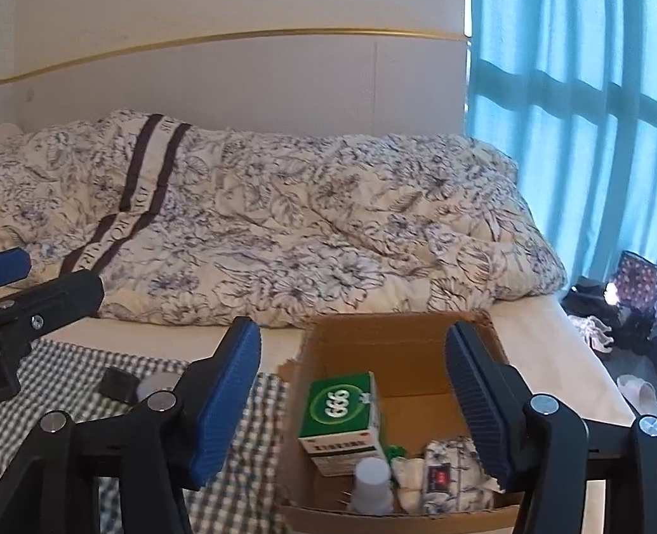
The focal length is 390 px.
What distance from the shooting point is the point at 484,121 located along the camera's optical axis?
1332 mm

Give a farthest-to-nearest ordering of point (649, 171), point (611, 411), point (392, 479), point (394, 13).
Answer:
1. point (649, 171)
2. point (394, 13)
3. point (611, 411)
4. point (392, 479)

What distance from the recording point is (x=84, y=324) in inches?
28.03

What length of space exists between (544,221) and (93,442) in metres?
1.726

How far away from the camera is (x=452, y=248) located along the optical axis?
69.9 cm

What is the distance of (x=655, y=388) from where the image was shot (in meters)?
1.101

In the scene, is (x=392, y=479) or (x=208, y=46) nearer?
(x=392, y=479)

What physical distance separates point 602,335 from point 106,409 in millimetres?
1742

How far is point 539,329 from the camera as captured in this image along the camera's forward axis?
63.9 centimetres

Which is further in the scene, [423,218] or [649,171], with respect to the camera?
[649,171]

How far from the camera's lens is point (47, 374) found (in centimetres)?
56.2

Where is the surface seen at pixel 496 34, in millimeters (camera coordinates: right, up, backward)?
(614, 843, -1158)

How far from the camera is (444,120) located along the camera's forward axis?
1.276 meters

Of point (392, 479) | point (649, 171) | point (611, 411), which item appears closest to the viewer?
point (392, 479)

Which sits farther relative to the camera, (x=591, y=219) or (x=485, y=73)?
(x=591, y=219)

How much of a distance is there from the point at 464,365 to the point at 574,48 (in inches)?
63.24

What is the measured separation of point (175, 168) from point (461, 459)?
1.015 metres

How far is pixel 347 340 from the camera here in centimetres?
49.1

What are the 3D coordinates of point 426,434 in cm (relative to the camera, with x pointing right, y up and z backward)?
(12.5, -22.3, -47.2)

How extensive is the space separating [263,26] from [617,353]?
1914 mm

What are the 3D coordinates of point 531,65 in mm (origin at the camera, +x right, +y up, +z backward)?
(766, 747, -1194)

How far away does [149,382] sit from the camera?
54.6 cm

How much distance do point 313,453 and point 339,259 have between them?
42.9 cm
